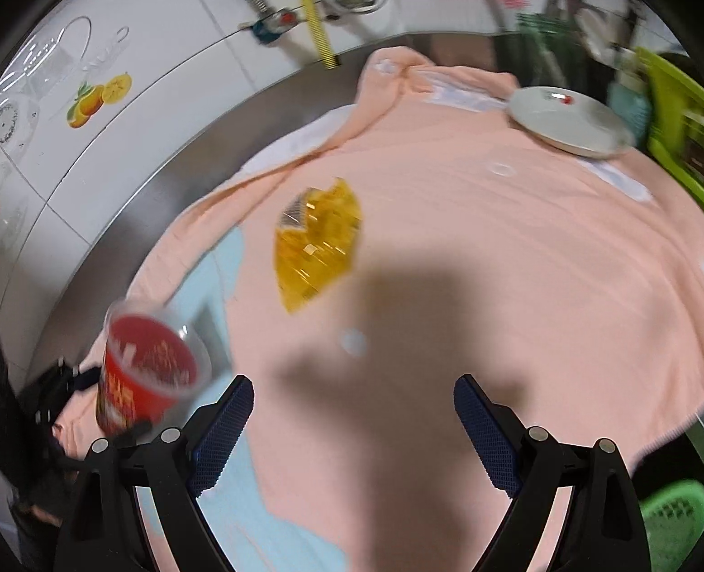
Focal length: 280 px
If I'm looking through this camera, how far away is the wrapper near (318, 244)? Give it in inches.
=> 8.0
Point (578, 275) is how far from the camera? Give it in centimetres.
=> 15.7
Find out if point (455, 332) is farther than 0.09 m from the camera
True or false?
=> true
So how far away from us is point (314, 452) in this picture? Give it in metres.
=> 0.158
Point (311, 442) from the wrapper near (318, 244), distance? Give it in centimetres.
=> 14.1
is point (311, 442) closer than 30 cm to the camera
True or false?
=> true
